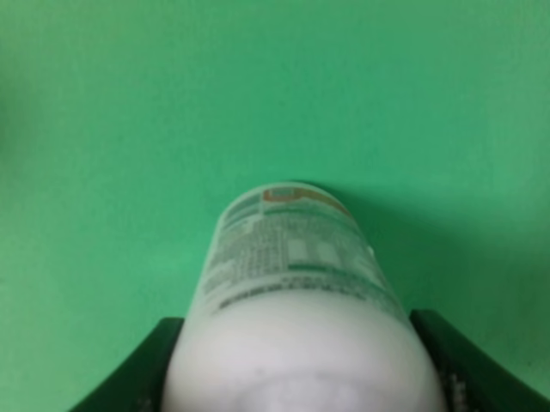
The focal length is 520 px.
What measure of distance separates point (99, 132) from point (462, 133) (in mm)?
137

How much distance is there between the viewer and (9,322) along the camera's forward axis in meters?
0.216

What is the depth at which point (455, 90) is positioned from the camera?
0.196 metres

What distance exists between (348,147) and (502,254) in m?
0.077

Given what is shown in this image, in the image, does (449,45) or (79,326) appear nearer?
(449,45)

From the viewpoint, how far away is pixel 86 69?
19.2cm

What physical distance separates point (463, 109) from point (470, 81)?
0.010 m

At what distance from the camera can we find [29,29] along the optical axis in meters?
0.188

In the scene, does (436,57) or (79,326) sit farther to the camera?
(79,326)

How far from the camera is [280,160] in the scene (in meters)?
0.201

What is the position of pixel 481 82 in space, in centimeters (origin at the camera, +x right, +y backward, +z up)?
(7.6, -19.6, 4.6)

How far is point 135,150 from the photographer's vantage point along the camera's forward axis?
199 mm

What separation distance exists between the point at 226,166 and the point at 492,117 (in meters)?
0.103

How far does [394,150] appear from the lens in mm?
201

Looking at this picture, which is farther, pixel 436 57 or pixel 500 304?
pixel 500 304

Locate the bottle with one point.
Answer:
(297, 274)

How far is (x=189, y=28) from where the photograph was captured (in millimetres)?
189

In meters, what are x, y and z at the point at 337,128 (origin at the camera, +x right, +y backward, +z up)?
(0.023, -0.199, 0.030)
